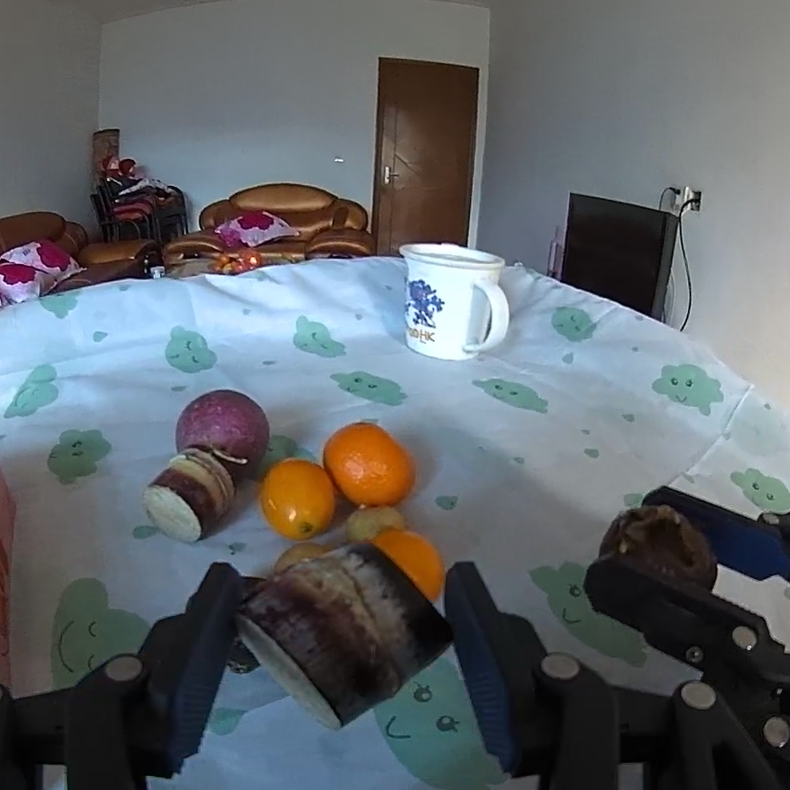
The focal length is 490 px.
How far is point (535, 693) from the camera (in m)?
0.073
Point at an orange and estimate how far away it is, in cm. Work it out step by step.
Pixel: (371, 468)
Opposite edges: (335, 433), (402, 499)
Size in the image = sqrt((402 - 335)^2 + (499 - 433)^2) = 94 px
True size ≈ 4.6 cm
Distance from the camera = focal length * true size / size in the image = 490 * 4.6 / 94 = 24.0 cm
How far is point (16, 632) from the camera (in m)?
0.166
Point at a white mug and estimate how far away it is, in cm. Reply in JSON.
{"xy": [456, 298], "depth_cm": 40.8}
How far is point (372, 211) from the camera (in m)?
3.935
